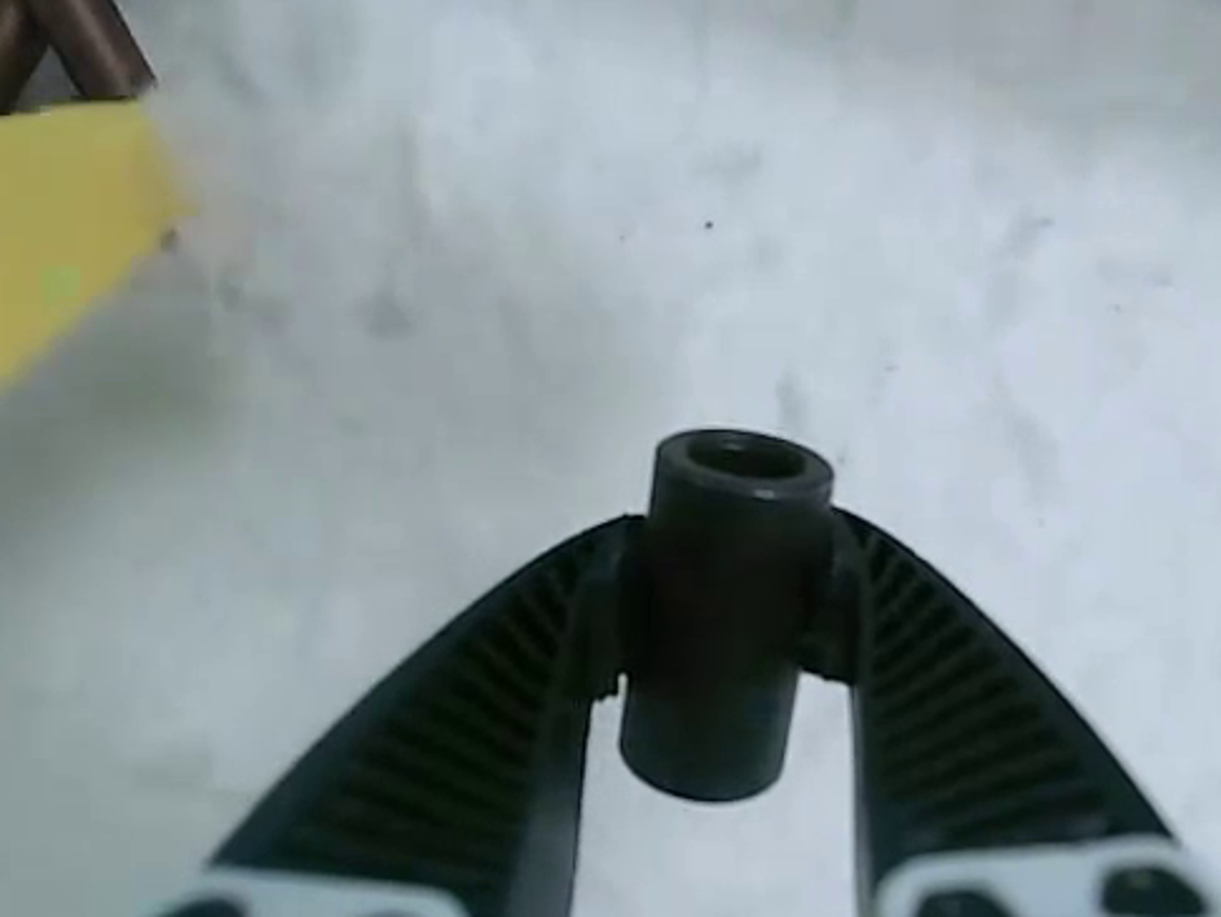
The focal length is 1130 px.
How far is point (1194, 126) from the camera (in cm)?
17.5
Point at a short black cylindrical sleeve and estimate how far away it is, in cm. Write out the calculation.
Location: (722, 651)
Edges: (685, 794), (758, 435)
Size in the image = sqrt((758 - 685)^2 + (794 - 435)^2) = 366 px
Physical size: about 4.0 cm
Distance = focal length * physical size / size in the image = 1130 * 4.0 / 366 = 12.3 cm
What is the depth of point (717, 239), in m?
0.173
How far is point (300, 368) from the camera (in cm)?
17.1
